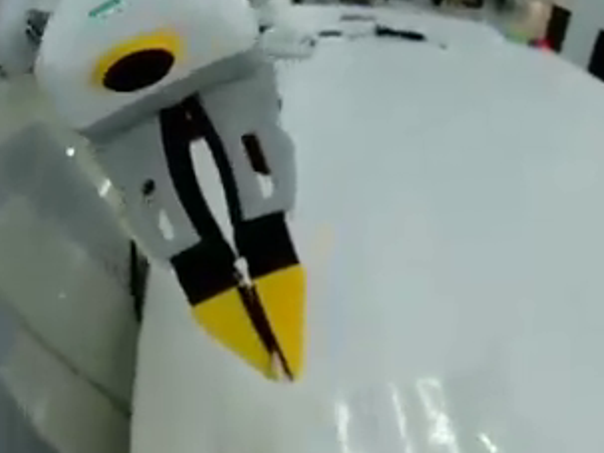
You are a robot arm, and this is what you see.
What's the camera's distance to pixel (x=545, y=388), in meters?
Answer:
0.256m
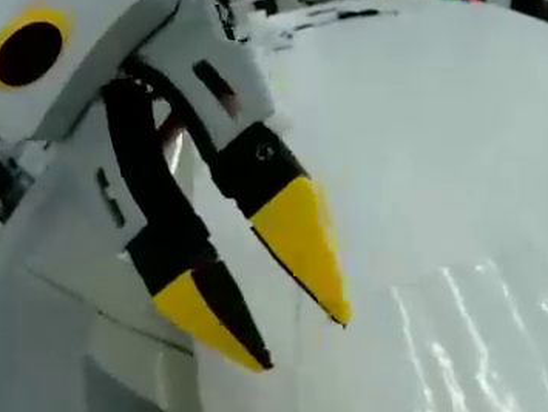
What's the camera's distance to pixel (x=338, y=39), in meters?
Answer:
0.731m
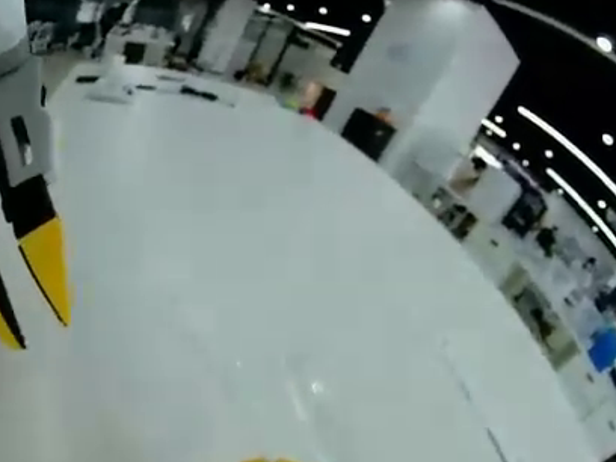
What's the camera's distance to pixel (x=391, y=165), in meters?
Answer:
2.408m
